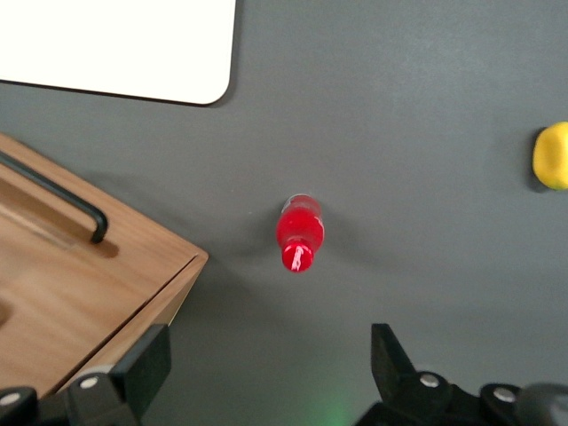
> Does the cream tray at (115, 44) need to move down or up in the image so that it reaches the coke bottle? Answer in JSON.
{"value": "down"}
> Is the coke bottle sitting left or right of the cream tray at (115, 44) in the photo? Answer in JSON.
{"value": "right"}
